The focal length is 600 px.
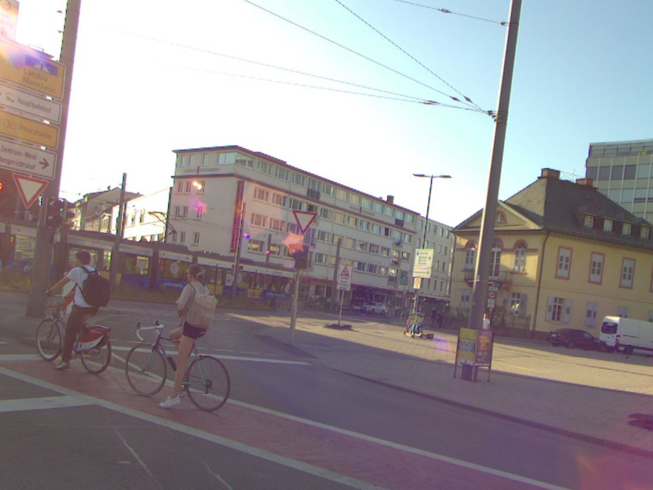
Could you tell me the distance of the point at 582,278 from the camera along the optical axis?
51.5m

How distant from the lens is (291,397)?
31.2 feet

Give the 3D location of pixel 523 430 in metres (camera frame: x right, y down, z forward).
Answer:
(3.16, 2.85, 9.37)

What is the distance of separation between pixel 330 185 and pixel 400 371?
64.9 m

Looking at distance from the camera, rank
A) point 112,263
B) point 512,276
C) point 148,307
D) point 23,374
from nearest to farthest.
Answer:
1. point 23,374
2. point 148,307
3. point 112,263
4. point 512,276

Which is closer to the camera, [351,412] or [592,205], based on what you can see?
[351,412]

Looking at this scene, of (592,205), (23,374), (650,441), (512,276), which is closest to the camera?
(23,374)

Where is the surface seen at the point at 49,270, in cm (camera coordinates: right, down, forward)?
(-768, 72, 1691)

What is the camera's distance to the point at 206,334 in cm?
764

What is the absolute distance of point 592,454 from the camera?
26.4ft

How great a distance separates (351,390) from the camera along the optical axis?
11.2 meters

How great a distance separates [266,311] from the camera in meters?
38.0

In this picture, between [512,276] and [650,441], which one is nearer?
[650,441]

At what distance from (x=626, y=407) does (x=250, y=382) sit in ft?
26.7

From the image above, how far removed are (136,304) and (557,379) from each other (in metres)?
19.6

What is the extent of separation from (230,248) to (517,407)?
56.6m

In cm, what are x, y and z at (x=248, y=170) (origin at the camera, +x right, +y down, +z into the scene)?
(-858, -782, 6800)

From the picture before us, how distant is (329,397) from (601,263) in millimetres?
48636

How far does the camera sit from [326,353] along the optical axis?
17.9 metres

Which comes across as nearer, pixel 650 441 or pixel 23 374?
pixel 23 374

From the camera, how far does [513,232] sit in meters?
52.2

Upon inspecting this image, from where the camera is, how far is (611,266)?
5253 cm

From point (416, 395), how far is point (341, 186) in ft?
229
